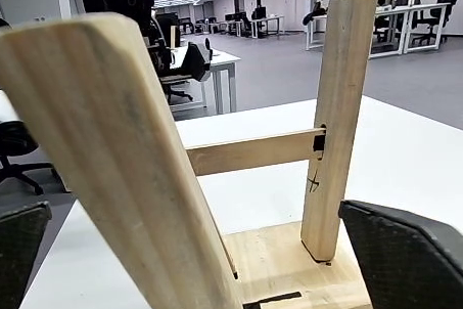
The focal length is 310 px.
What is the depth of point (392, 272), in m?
0.073
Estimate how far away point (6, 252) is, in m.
0.078
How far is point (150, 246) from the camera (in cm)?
9.2
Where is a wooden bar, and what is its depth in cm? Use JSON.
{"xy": [351, 20], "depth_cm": 20.6}
